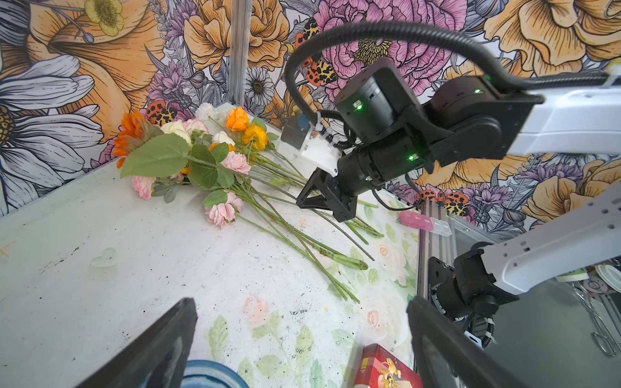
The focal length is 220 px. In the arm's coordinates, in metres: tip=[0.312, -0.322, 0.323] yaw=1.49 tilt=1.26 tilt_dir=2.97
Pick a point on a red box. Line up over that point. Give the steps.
Red box: at (382, 372)
Where the gripper would land: (246, 386)
Offset right in the image ~ 0.197 m
Offset up in the image ~ 0.013 m
Image right, in the arm's axes = (cos(yaw), sin(yaw)) = (cos(1.49), sin(1.49)) = (0.081, 0.997)
Image up, in the arm's axes = (-sin(yaw), cos(yaw)) = (-0.997, 0.081)
Move = offset right * image right + offset up * image up = 0.197 * (0.081, 0.997) + 0.013 * (-0.997, 0.081) = (0.003, 0.197) m
Goal = tip + move = (0.312, -0.322) + (0.003, 0.197) = (0.315, -0.125) m
Length of the move = sqrt(0.003**2 + 0.197**2) = 0.197 m
Lined up already (within 0.02 m)? 0.197 >= 0.02, so no
